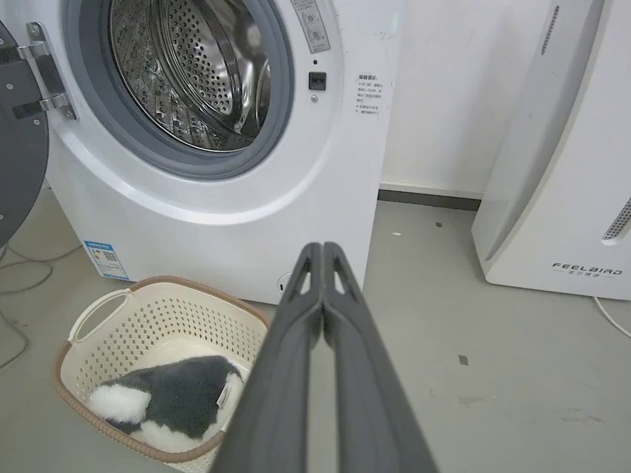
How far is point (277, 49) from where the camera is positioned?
1.307 feet

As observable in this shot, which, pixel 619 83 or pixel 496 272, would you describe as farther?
pixel 496 272

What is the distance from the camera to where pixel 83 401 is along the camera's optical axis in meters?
0.451

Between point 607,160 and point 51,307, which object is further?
point 51,307

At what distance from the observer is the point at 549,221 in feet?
2.047

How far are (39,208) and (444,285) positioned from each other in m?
1.272

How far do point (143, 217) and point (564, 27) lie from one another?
2.635 feet

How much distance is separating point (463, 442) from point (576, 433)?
19.8 centimetres

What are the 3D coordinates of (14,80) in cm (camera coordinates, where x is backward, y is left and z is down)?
(-42.8, 42.0, -21.8)

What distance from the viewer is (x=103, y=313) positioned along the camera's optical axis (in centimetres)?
53.2

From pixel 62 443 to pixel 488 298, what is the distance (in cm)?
87.4

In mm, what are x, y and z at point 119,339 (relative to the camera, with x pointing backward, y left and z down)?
(-563, 345, 182)

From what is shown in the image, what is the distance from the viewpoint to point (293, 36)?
0.388m

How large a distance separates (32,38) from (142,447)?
0.584 meters

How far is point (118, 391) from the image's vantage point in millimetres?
446

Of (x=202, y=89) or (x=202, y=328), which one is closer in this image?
(x=202, y=328)

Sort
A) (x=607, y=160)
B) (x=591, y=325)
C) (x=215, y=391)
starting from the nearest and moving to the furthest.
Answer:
(x=215, y=391) < (x=607, y=160) < (x=591, y=325)

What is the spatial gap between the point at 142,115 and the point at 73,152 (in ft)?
0.427

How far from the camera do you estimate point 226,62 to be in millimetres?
767

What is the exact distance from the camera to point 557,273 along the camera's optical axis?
70.7 centimetres

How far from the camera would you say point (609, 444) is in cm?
50.5

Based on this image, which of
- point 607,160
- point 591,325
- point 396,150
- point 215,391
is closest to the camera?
point 215,391

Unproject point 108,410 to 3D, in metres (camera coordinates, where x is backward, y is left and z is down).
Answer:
(-0.432, 0.282, 0.237)
